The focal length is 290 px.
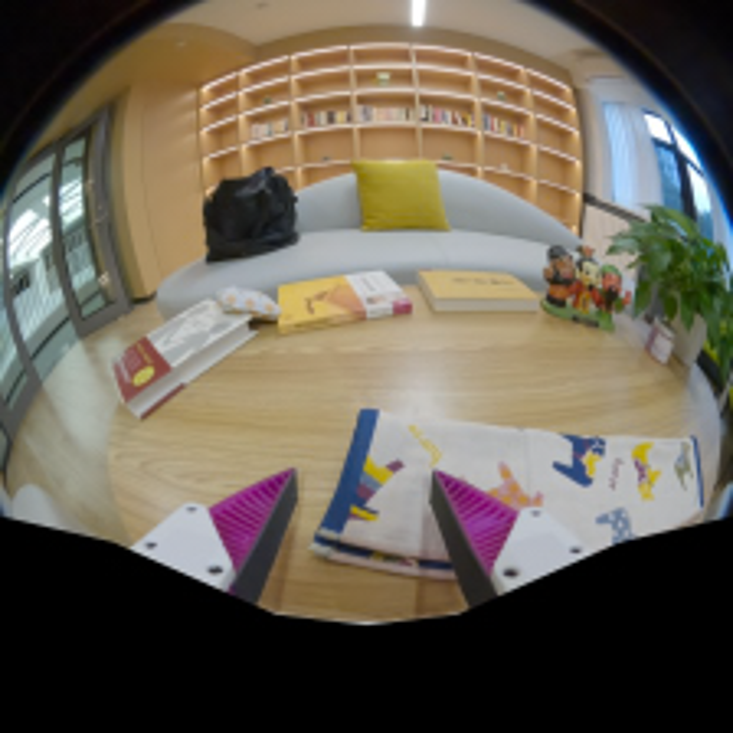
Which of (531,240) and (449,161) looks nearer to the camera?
(531,240)

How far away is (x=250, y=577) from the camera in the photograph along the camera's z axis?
0.230 ft

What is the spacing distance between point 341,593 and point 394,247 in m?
0.972

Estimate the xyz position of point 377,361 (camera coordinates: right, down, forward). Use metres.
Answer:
(0.013, -0.005, 0.343)

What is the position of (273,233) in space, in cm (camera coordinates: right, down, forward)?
(-34.4, -48.4, 93.5)

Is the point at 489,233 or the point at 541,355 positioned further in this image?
the point at 489,233

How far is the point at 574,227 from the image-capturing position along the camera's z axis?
2.147 metres

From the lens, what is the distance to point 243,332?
0.378m

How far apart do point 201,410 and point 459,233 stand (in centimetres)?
123.7

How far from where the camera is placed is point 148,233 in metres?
1.590

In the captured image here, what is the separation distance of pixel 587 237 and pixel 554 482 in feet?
10.338

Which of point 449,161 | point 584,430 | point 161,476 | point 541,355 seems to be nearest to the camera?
point 161,476

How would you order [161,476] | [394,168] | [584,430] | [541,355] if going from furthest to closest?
1. [394,168]
2. [541,355]
3. [584,430]
4. [161,476]

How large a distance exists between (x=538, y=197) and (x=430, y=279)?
2835mm

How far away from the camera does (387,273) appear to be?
0.807 meters

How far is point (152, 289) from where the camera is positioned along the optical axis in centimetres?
178.8

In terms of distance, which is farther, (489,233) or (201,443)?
(489,233)

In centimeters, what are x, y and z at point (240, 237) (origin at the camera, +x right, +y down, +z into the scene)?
(-45.2, -45.9, 87.9)

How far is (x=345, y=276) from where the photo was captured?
51.7cm

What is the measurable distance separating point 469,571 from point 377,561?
11.0 centimetres

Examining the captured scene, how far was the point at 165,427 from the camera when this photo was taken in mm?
261

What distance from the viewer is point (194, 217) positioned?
2.099 metres

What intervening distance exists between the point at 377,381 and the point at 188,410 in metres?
0.225
